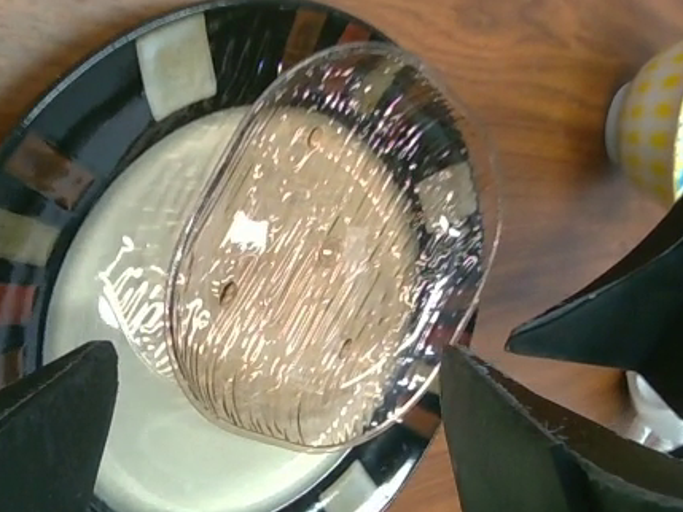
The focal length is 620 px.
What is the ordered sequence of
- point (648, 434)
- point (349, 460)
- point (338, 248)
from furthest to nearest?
point (648, 434), point (349, 460), point (338, 248)

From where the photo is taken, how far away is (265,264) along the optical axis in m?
0.224

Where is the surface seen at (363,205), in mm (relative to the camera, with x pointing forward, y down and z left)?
(248, -20, -9)

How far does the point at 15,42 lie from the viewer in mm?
164

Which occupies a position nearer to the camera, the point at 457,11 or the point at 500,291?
the point at 457,11

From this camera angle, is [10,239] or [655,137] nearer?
[10,239]

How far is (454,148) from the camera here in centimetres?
25.9

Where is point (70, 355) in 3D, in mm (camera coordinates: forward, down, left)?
(127, 21, 57)

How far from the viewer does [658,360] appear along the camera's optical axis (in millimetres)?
314

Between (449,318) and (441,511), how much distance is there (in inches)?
5.43

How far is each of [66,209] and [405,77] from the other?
13.1 cm

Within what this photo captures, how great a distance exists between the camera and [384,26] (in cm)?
25.5

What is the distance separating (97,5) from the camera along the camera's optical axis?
0.177 m

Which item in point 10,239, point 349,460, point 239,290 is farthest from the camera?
point 349,460

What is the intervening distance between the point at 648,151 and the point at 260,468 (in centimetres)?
27.7

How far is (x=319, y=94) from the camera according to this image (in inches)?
8.53

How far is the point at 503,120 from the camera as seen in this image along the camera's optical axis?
12.68 inches

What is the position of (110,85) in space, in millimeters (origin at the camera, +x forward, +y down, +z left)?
(161, -45, 61)

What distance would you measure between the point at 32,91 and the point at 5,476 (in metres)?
0.119

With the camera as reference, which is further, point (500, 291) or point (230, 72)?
point (500, 291)

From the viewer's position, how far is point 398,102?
0.237 m

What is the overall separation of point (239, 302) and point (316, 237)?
0.039 m

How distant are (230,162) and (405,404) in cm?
14.3
